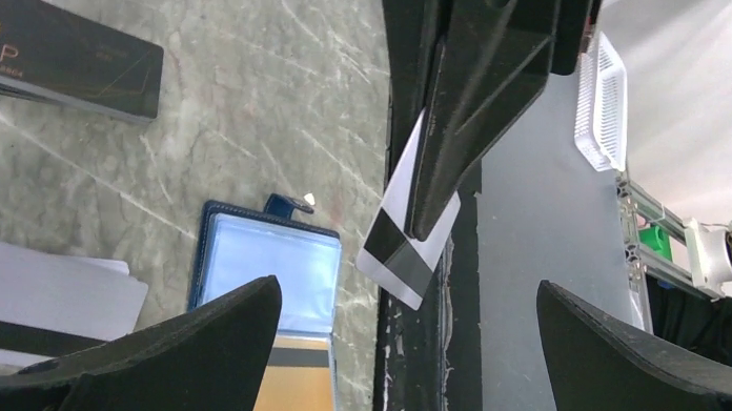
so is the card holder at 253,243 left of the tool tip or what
Yes.
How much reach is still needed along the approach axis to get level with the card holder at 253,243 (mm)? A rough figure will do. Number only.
107
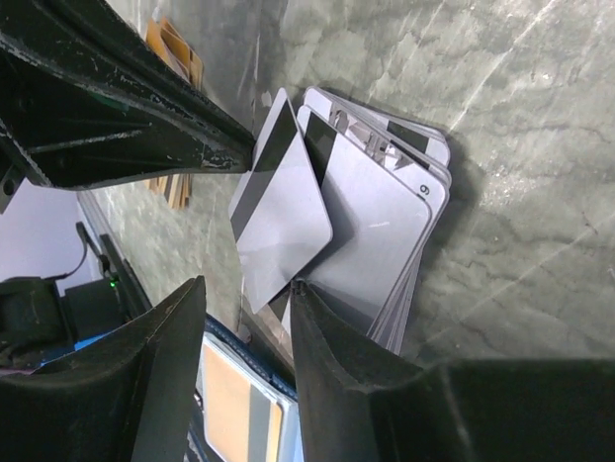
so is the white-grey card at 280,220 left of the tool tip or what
No.
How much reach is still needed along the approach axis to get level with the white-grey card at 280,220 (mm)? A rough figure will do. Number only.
20
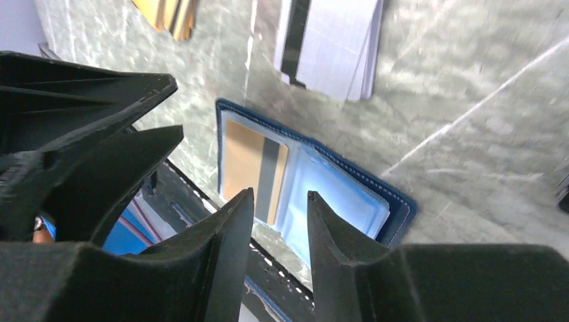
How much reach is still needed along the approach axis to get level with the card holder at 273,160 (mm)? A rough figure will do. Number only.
53
